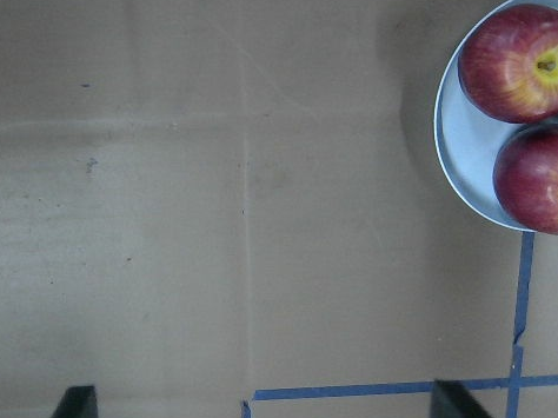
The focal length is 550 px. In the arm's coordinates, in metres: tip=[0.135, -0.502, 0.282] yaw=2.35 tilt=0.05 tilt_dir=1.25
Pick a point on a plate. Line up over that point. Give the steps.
Plate: at (470, 139)
Where the gripper would land: (229, 221)
Offset right in the image ≈ 0.186 m
Offset up in the image ≈ 0.061 m
Image right, in the arm's axes = (cos(yaw), sin(yaw)) = (cos(2.35), sin(2.35)) = (-0.703, 0.711)
Image up, in the arm's axes = (-sin(yaw), cos(yaw)) = (-0.711, -0.703)
Move = offset right * image right + offset up * image up = 0.186 * (-0.703, 0.711) + 0.061 * (-0.711, -0.703) = (-0.174, 0.089) m
New position = tip + move = (0.135, -0.502) + (-0.174, 0.089) = (-0.039, -0.413) m
Distance to move = sqrt((-0.174)^2 + 0.089^2) = 0.195 m
Lined up before moving (within 0.02 m)? 0.195 >= 0.02, so no
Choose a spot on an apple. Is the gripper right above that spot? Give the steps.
Apple: at (525, 60)
Where the gripper would land: (229, 221)
Offset right in the image ≈ 0.188 m
Offset up in the image ≈ 0.114 m
Image right, in the arm's axes = (cos(yaw), sin(yaw)) = (cos(2.35), sin(2.35)) = (-0.703, 0.711)
Image up, in the arm's axes = (-sin(yaw), cos(yaw)) = (-0.711, -0.703)
Move = offset right * image right + offset up * image up = 0.188 * (-0.703, 0.711) + 0.114 * (-0.711, -0.703) = (-0.213, 0.054) m
New position = tip + move = (0.135, -0.502) + (-0.213, 0.054) = (-0.078, -0.448) m
Distance to move = sqrt((-0.213)^2 + 0.054^2) = 0.220 m
Lined up (within 0.02 m)? 0.220 >= 0.02, so no
